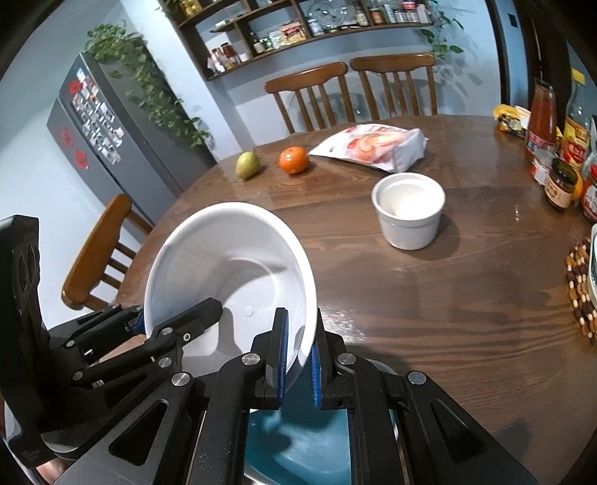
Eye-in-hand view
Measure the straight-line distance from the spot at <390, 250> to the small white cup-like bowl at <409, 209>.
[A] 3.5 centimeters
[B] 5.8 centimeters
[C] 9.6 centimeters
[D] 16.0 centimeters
B
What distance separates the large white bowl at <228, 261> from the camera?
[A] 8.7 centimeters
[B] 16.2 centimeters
B
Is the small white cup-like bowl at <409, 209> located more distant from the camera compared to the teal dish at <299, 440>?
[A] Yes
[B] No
A
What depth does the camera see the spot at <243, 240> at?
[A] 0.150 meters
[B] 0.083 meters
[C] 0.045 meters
A
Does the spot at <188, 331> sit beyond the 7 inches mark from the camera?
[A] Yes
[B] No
B
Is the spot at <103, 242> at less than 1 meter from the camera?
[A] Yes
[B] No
A
